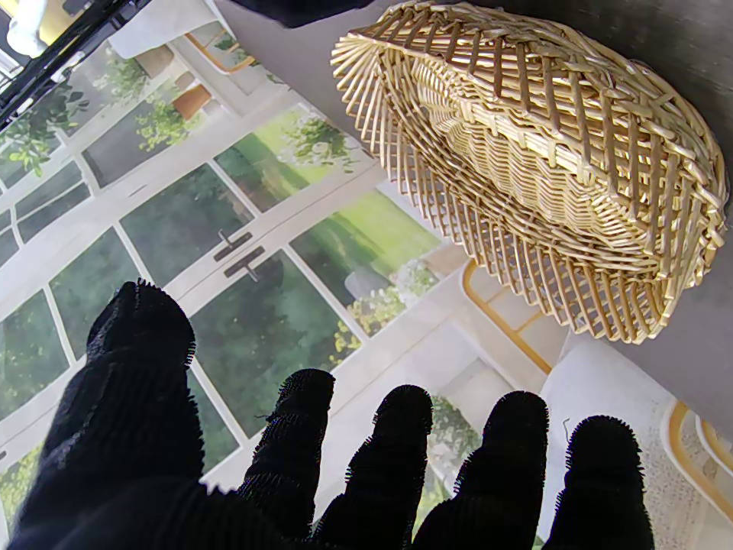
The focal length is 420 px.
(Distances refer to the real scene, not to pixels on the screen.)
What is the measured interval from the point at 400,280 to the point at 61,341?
1.938 feet

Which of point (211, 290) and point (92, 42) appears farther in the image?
point (92, 42)

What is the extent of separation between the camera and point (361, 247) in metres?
0.640

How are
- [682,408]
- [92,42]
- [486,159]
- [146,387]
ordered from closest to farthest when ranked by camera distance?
[146,387] → [486,159] → [682,408] → [92,42]

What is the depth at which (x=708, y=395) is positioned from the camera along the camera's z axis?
36.9cm

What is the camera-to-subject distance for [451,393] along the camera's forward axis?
51.4 cm

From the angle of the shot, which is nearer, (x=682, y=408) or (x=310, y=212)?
(x=682, y=408)

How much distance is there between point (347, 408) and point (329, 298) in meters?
0.161

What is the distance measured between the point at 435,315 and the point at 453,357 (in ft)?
0.200

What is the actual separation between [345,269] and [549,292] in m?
0.335

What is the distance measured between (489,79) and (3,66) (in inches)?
133.42

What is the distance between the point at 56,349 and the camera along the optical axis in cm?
68.1

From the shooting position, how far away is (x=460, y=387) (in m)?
0.515

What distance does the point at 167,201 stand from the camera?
78.2 cm

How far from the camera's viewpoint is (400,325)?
56.8 cm

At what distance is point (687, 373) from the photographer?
1.220 feet

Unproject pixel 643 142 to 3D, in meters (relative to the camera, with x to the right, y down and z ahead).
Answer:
(0.122, -0.058, 0.192)

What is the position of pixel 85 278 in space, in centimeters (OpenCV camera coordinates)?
(-51.6, 0.7, 74.1)

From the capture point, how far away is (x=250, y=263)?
2.217ft

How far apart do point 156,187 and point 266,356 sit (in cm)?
44.6

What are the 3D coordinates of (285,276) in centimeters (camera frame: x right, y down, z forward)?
(-12.7, 0.3, 65.0)

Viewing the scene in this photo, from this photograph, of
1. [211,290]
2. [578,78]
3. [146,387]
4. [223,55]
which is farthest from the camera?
[223,55]

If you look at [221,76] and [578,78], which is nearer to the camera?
[578,78]
